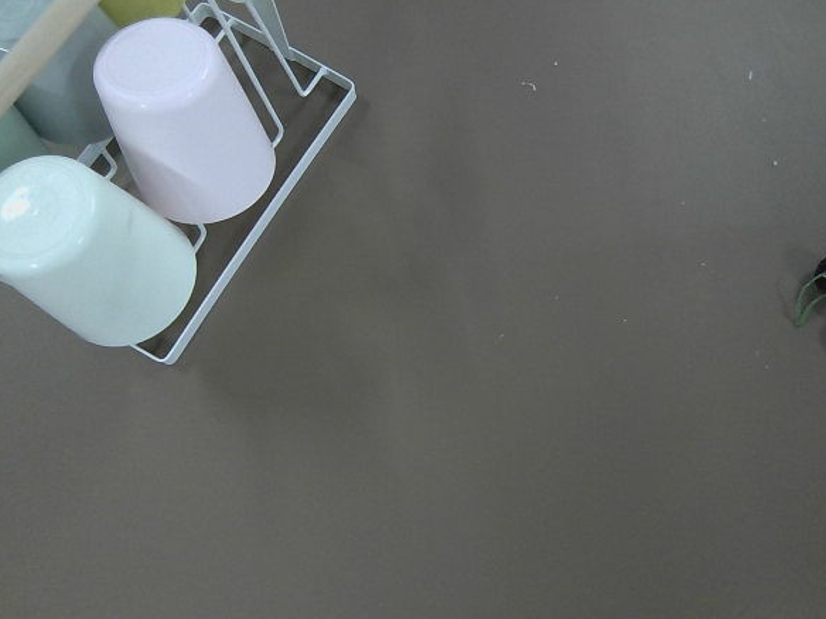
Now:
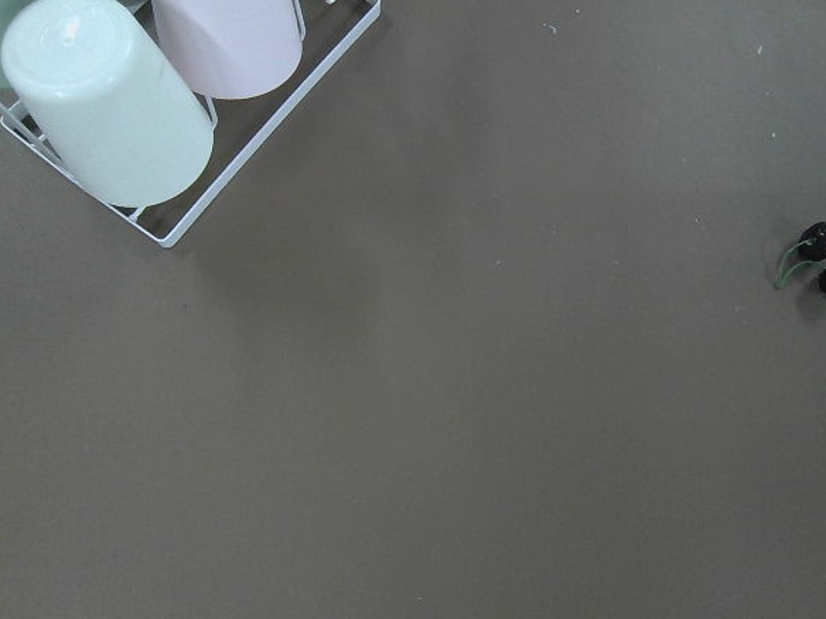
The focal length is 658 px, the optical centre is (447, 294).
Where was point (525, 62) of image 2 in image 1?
[507, 125]
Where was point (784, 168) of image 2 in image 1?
[790, 198]
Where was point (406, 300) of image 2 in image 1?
[413, 387]
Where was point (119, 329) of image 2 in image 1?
[133, 453]
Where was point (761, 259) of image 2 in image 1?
[777, 297]
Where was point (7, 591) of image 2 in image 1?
out of view
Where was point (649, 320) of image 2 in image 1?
[666, 376]
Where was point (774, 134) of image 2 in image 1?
[776, 163]
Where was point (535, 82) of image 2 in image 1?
[520, 144]
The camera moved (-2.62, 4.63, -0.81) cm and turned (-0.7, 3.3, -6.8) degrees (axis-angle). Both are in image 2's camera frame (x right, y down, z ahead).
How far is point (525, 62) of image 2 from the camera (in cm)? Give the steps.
Same point in image 1: (507, 125)
Lens distortion: small
With the camera's turn undone = (507, 125) rotated by (0.7, -3.3, 6.8) degrees = (489, 123)
Parallax in y = 123 - 62 = 61 px
Pixels from centre = 123 - 294 = -171 px
Depth = (focal length * move down - pixels from centre * move ahead) / parallax = (658 * 4.63 - (-171) * (-0.81)) / 61 = (3046.54 - 138.51) / 61 = 2908.03 / 61 = 47.7 cm
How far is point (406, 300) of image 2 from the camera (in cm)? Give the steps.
Same point in image 1: (413, 387)
Lens distortion: small
With the camera's turn undone = (413, 387) rotated by (0.7, -3.3, 6.8) degrees = (365, 372)
Parallax in y = 372 - 300 = 72 px
Pixels from centre = 372 - 294 = 78 px
Depth = (focal length * move down - pixels from centre * move ahead) / parallax = (658 * 4.63 - 78 * (-0.81)) / 72 = (3046.54 - (-63.18)) / 72 = 3109.72 / 72 = 43.2 cm
